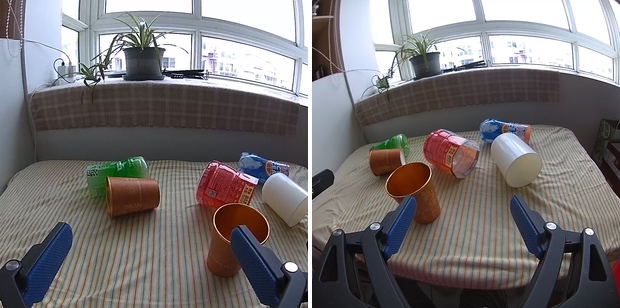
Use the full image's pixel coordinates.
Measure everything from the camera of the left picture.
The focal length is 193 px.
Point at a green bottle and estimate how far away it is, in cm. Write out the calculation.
Pixel: (118, 170)
Endpoints: (87, 182), (148, 170)
Size in the image = √((148 − 87)² + (182 − 170)²) = 62 px
Actual size ≈ 11.6 cm
Distance = focal length × actual size / size in the image = 193 × 11.6 / 62 = 36.1 cm
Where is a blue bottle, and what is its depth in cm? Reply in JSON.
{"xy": [261, 167], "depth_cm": 37.4}
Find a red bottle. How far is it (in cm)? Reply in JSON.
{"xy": [224, 186], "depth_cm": 29.1}
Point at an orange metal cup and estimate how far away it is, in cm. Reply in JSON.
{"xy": [224, 248], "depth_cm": 18.7}
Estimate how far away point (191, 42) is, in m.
1.050
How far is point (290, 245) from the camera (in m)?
0.247
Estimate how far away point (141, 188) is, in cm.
30.8
